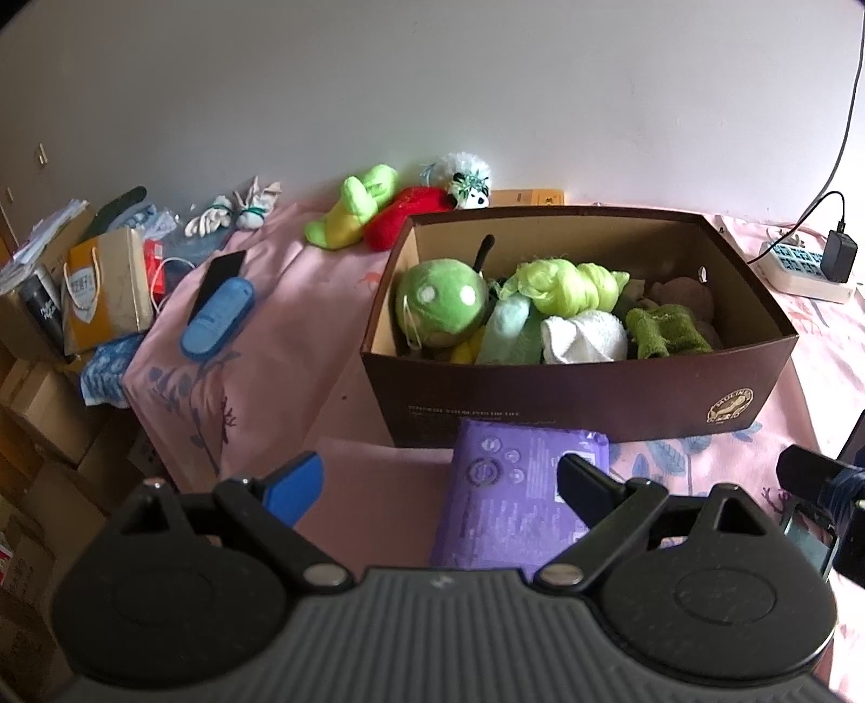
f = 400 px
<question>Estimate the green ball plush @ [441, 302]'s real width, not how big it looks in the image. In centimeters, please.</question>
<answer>7.7</answer>
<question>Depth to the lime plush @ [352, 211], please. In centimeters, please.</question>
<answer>56.6</answer>
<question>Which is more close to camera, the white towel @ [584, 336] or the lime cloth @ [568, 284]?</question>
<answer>white towel</answer>
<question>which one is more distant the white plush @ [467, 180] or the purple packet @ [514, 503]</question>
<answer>white plush</answer>
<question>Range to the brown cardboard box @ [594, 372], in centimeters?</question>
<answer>22.9</answer>
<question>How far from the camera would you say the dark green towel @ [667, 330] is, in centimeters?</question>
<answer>28.4</answer>
